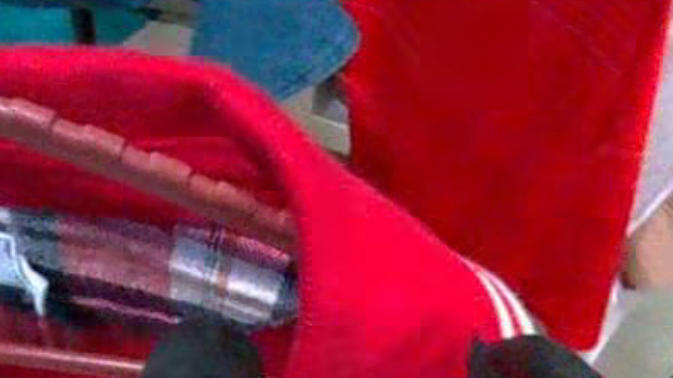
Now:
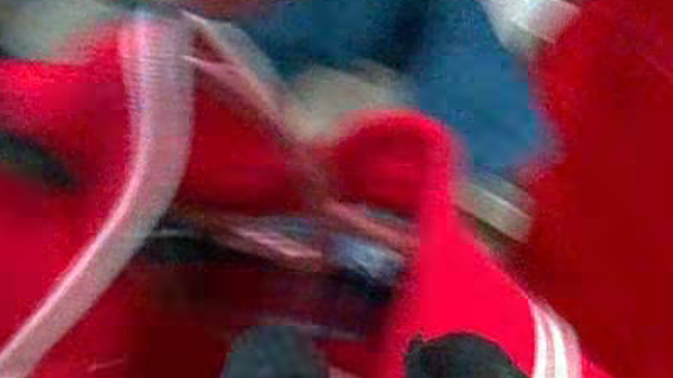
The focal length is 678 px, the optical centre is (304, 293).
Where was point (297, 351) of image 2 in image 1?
on the gripper
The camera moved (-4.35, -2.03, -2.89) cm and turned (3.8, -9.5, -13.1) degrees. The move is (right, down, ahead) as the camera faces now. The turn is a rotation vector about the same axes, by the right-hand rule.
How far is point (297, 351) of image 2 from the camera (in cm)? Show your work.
Same point in image 1: it moves with the camera, so can't triangulate
Estimated depth ≈ 8.5 cm
